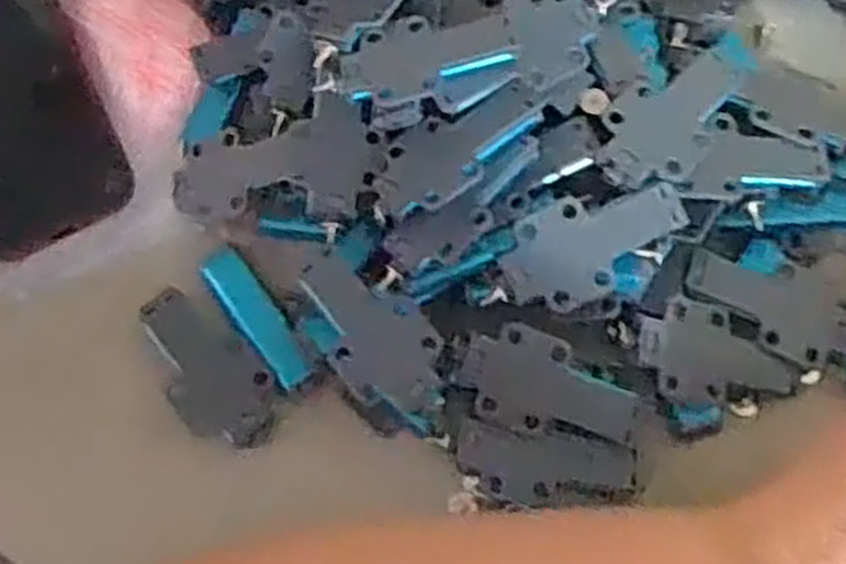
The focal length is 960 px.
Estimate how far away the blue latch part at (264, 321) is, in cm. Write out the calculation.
Opposite edges: (209, 255), (306, 387)
True size ≈ 7.4 cm
Apparent size = √((306 − 209)² + (387 − 255)²) = 164 px
Depth = focal length × true size / apparent size = 960 × 7.4 / 164 = 43.3 cm
